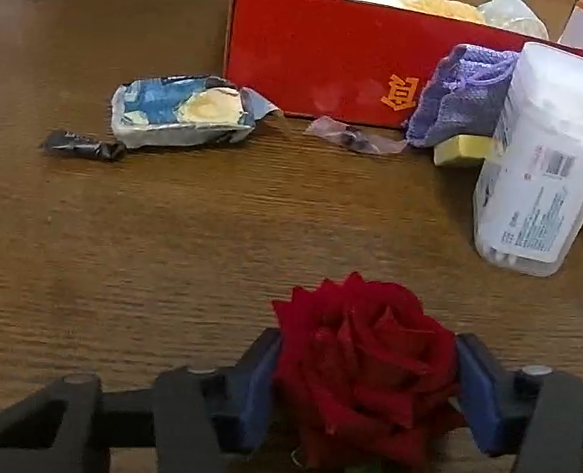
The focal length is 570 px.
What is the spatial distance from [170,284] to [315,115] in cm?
14.7

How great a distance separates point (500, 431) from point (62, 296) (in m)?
0.142

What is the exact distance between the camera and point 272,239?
219 millimetres

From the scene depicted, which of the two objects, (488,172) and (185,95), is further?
(185,95)

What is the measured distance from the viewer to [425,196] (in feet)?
0.854

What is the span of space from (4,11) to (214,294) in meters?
0.360

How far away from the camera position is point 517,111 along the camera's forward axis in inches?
7.82

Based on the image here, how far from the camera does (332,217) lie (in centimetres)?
23.6

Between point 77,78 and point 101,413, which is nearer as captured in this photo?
point 101,413

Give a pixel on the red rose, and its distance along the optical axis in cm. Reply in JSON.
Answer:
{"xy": [367, 368], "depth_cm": 12.7}

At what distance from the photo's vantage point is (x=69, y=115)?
0.904 feet

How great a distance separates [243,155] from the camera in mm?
266

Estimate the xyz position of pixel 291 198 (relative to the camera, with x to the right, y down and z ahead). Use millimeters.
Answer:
(0, -16, 243)

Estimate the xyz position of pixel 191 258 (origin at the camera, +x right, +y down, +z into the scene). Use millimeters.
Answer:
(-36, 8, 203)

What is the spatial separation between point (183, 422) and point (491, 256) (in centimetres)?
17.0

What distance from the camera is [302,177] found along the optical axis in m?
0.259

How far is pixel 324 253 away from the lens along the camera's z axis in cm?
21.7

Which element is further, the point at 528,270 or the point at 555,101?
the point at 528,270
